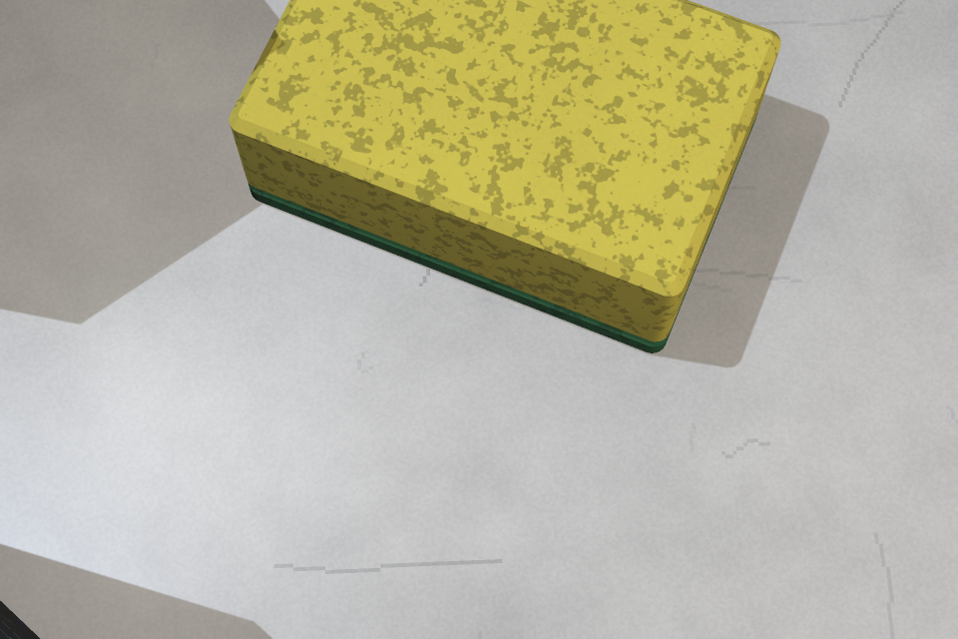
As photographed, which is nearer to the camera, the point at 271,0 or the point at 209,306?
the point at 209,306

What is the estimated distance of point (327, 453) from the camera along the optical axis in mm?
330

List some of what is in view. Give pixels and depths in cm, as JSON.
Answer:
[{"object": "sponge", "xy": [513, 141], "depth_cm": 31.5}]

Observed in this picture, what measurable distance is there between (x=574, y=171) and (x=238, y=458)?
0.087 metres

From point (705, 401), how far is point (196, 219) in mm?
111

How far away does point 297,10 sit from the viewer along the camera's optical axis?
1.065 ft

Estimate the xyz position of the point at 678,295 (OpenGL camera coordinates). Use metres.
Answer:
(0.036, 0.004, -0.307)

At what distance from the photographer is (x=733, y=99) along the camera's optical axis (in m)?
0.318

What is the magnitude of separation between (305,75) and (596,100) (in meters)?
0.055

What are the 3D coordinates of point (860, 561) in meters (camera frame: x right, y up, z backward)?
(0.074, -0.047, -0.323)

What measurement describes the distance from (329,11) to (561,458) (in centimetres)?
9.8

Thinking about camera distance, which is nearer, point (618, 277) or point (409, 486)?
point (618, 277)

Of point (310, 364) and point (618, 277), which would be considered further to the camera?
point (310, 364)

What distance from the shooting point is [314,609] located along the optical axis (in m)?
0.320

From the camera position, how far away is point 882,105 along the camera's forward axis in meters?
0.357

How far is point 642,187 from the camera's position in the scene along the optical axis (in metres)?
0.312

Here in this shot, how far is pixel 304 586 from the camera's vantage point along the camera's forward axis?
0.321 meters

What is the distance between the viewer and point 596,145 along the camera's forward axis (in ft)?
1.032
